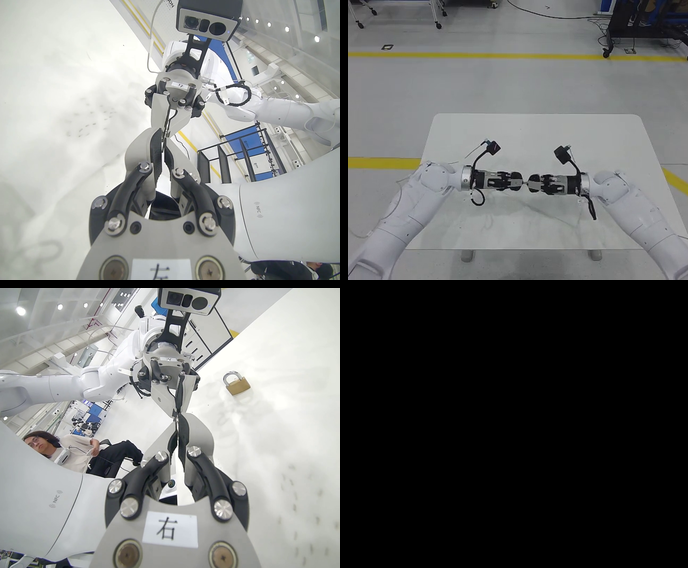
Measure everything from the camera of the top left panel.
The distance from the camera to the surface at (212, 89) comes out to 0.25 meters.
The camera depth at the thin silver key at pixel (166, 131) is 0.14 meters.
Along the optical axis, the surface at (158, 34) lies beyond the surface at (225, 15) by 2.35 meters.
The front-to-back separation from the surface at (286, 186) back to the surface at (270, 91) is 4.42 meters.
The range from the camera to the surface at (107, 18) is 0.38 meters.
In the real scene, the surface at (212, 89) and the thin silver key at pixel (166, 131) are separated by 0.17 meters, point to point.
Measured from the camera, the surface at (165, 63) is 0.24 meters away.
